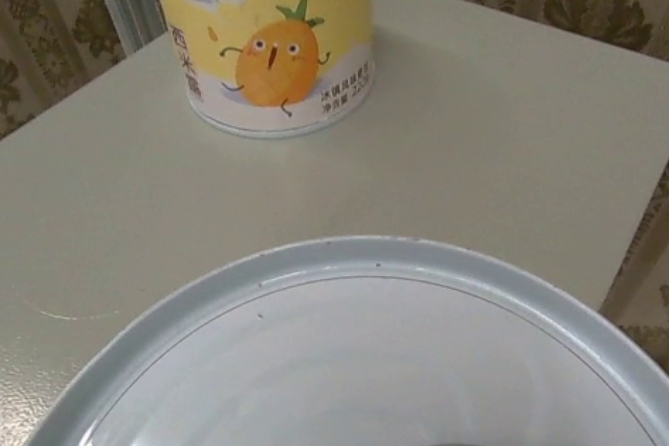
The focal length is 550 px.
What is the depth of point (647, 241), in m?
0.429
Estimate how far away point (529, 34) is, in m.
0.237
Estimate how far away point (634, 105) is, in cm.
20.5
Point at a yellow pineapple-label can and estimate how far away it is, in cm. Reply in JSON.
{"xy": [262, 10], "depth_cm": 16.2}
